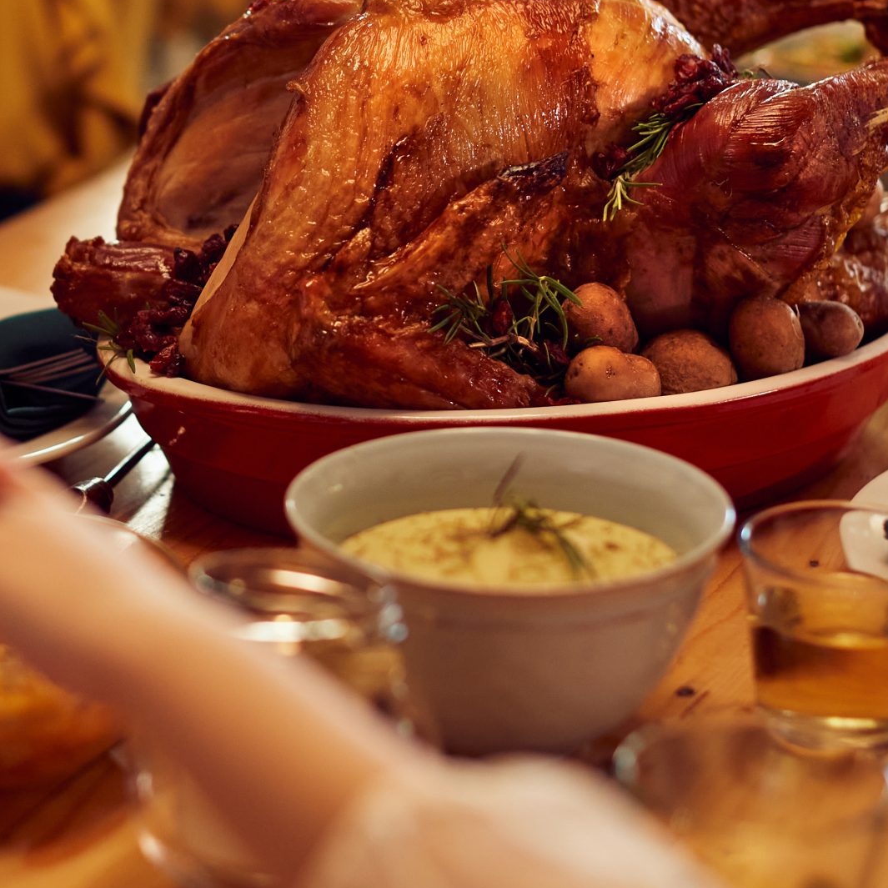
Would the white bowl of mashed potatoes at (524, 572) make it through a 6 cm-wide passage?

no

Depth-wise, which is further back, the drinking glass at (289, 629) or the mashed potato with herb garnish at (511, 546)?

the mashed potato with herb garnish

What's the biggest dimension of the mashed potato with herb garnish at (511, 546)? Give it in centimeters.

11.5 cm

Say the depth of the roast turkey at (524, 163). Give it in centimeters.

100.8 cm

